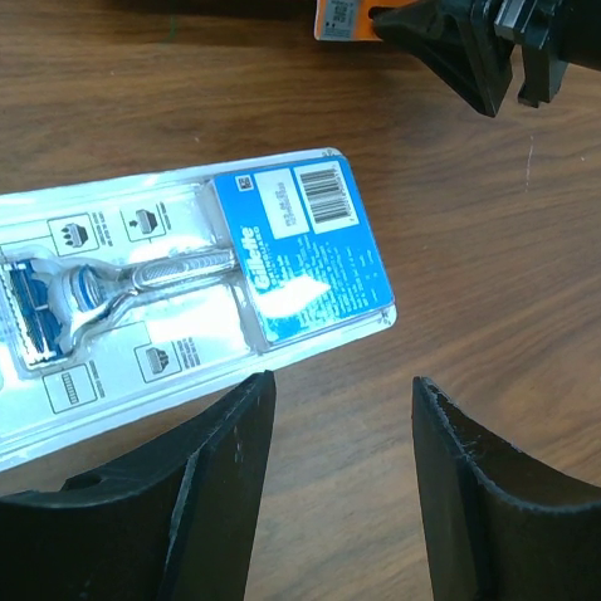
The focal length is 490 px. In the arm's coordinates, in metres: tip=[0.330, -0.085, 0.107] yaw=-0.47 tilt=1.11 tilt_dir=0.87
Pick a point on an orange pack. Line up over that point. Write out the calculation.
Orange pack: at (342, 19)
Where the gripper would land: (263, 395)
Offset right in the image: about 0.024 m
Offset up in the image: about 0.197 m
Image right, in the arm's axes = (cos(yaw), sin(yaw)) = (cos(-0.47), sin(-0.47)) = (0.892, -0.453)
Image up, in the arm's axes = (-sin(yaw), cos(yaw)) = (0.453, 0.892)
Move = offset right * image right + offset up * image up = 0.024 * (0.892, -0.453) + 0.197 * (0.453, 0.892) = (0.111, 0.165) m
New position = tip + move = (0.330, -0.085) + (0.111, 0.165) = (0.441, 0.080) m
Length of the move = sqrt(0.111^2 + 0.165^2) = 0.199 m
Lined up to begin with (within 0.02 m)? 0.199 >= 0.02, so no
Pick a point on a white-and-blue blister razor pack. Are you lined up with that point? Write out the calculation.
White-and-blue blister razor pack: at (122, 298)
Where the gripper would land: (263, 395)
Offset right in the image: about -0.065 m
Offset up in the image: about 0.038 m
Image right, in the arm's axes = (cos(yaw), sin(yaw)) = (cos(-0.47), sin(-0.47)) = (0.892, -0.453)
Image up, in the arm's axes = (-sin(yaw), cos(yaw)) = (0.453, 0.892)
Move = offset right * image right + offset up * image up = -0.065 * (0.892, -0.453) + 0.038 * (0.453, 0.892) = (-0.041, 0.063) m
New position = tip + move = (0.330, -0.085) + (-0.041, 0.063) = (0.289, -0.022) m
Length of the move = sqrt((-0.041)^2 + 0.063^2) = 0.075 m
Lined up (within 0.02 m)? 0.075 >= 0.02, so no
